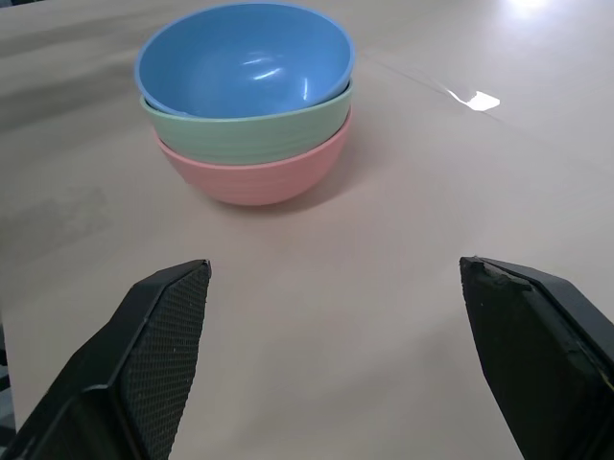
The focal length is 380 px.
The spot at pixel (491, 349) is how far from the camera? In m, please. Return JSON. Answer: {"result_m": 0.082}
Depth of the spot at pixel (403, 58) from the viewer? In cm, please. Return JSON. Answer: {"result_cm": 43.5}
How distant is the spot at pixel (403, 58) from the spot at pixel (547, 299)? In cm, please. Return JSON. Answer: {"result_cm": 43.0}
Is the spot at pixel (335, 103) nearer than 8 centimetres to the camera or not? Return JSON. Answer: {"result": false}
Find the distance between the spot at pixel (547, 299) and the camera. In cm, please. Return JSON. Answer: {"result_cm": 6.9}
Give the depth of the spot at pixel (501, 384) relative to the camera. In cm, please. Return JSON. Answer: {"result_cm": 7.8}
